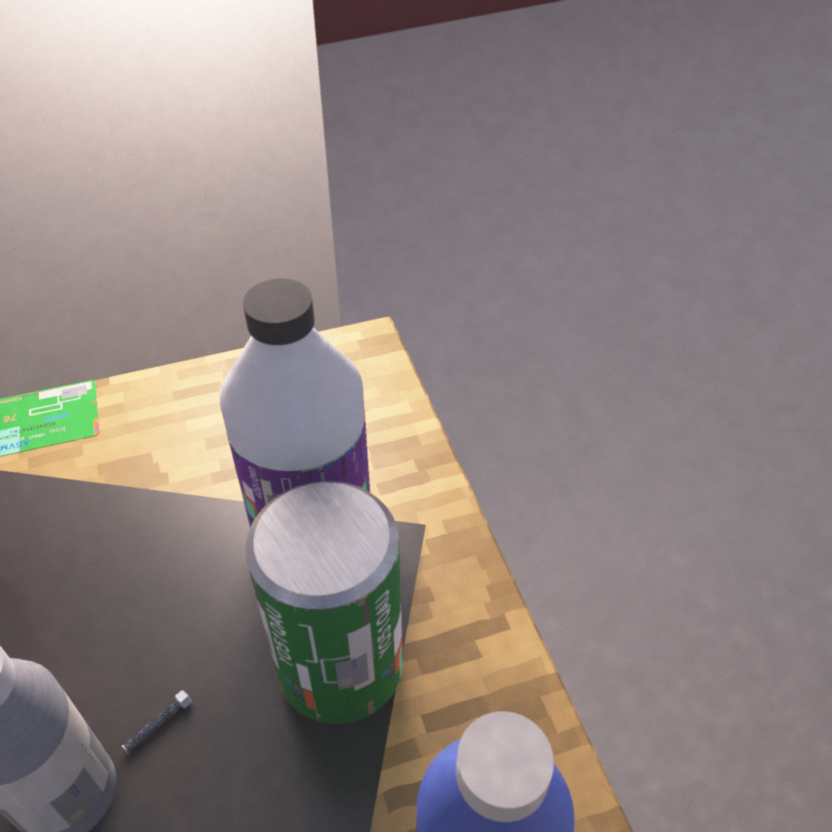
[request] How far apart are the can seen at x=329, y=598 and the bolt seen at x=159, y=720 in real space, point to point?
A) 6 inches
B) 9 inches
C) 4 inches
D) 2 inches
[reply] A
[request] How far apart are the bottle seen at x=291, y=401 and point x=360, y=575 in real space, point to point?
A) 21 inches
B) 11 inches
C) 6 inches
D) 3 inches
[reply] D
[request] How far apart are point x=91, y=744 and point x=78, y=829 in real space, point to point?
A) 3 inches
B) 1 inch
C) 2 inches
[reply] C
